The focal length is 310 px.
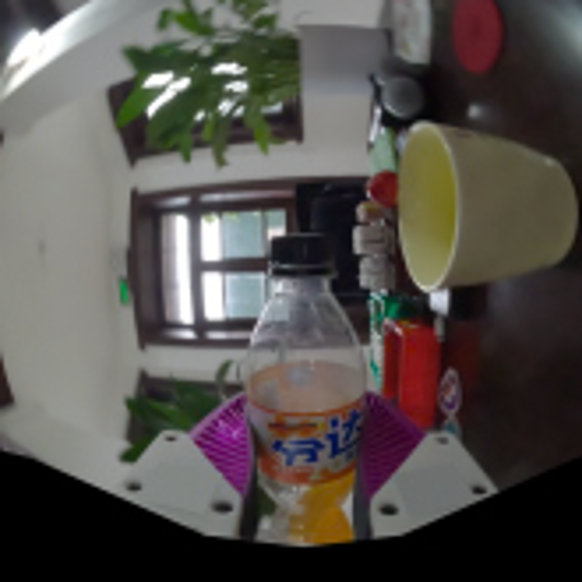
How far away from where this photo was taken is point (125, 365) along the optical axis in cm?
375.3

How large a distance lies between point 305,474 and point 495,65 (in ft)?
0.973

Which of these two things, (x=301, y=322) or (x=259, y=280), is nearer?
(x=301, y=322)

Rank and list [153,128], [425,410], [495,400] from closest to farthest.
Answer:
[495,400] < [425,410] < [153,128]

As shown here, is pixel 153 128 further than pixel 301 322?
Yes

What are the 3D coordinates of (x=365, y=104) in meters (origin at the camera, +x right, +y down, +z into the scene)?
(0.825, -2.102, 2.950)

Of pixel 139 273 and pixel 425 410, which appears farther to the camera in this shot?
pixel 139 273

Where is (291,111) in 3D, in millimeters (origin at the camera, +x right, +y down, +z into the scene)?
(-20, -2106, 3191)

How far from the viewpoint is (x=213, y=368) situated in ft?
12.171

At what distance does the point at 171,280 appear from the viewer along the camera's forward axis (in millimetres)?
3914

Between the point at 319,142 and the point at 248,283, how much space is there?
192.3cm

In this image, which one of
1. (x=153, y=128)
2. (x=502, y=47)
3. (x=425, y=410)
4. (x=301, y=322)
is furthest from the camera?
(x=153, y=128)

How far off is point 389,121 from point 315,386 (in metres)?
0.373

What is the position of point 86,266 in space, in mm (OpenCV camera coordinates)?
(-2391, -234, 3002)

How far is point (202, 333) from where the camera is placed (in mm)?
3869

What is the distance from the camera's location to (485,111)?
0.622 feet

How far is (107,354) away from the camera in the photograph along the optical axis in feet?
11.036

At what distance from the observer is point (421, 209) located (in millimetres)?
183

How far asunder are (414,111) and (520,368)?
0.303 metres

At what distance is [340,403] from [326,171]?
3572mm

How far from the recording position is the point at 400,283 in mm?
427

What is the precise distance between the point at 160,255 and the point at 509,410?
4204mm

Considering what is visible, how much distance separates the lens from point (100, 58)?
0.938m
